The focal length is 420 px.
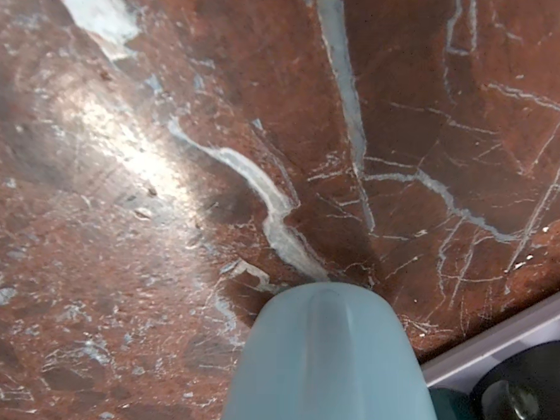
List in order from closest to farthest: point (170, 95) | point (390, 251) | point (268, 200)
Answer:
point (170, 95), point (268, 200), point (390, 251)

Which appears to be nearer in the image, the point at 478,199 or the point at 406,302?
the point at 478,199

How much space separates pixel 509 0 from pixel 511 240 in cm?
9.4

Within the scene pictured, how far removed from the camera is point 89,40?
10.9cm

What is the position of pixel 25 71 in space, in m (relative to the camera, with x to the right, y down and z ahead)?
(-0.059, -0.030, 0.112)

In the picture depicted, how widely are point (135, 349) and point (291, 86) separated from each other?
4.75 inches

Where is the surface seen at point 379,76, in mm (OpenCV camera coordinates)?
(29, -35, 121)

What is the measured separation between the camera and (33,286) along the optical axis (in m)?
0.15

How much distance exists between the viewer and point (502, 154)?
142 millimetres

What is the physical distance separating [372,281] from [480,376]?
11.8 cm

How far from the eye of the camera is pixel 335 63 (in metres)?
0.12

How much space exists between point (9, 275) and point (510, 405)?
0.21 metres

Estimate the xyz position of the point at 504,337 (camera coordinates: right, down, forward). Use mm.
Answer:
(111, 59, 193)

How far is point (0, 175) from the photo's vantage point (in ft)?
0.42

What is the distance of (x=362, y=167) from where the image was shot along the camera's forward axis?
0.456ft

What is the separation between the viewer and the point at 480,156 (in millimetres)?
142

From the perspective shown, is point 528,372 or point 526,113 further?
point 528,372

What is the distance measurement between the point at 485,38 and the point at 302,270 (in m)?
0.10

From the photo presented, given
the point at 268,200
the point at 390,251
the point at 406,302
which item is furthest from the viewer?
the point at 406,302

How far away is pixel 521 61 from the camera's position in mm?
123

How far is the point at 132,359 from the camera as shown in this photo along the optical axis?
18.3 centimetres

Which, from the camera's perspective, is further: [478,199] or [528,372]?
[528,372]
